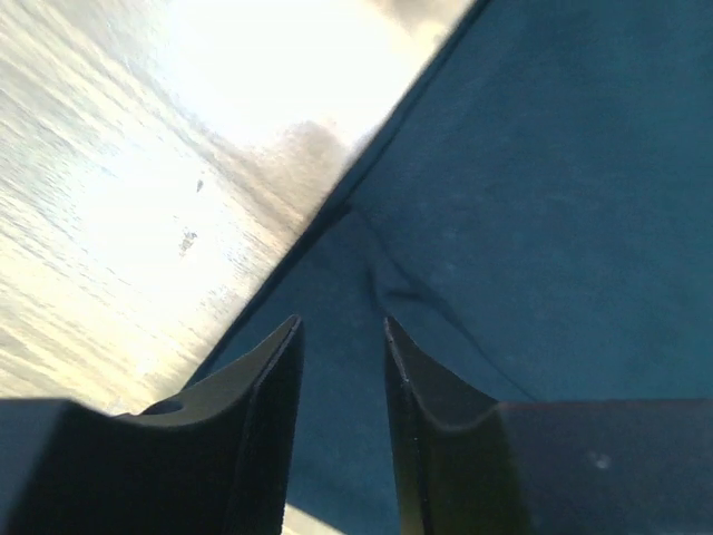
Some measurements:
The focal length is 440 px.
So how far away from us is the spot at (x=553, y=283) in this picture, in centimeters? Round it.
21 centimeters.

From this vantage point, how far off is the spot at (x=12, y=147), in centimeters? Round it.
16 centimeters.

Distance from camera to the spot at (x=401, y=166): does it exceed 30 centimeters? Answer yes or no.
No.

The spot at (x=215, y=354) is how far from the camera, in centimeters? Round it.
20 centimeters.

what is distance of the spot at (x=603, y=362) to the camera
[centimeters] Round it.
23 centimeters.

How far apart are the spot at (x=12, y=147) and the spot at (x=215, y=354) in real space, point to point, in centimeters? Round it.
11 centimeters.

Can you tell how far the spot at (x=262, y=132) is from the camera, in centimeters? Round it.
17 centimeters.

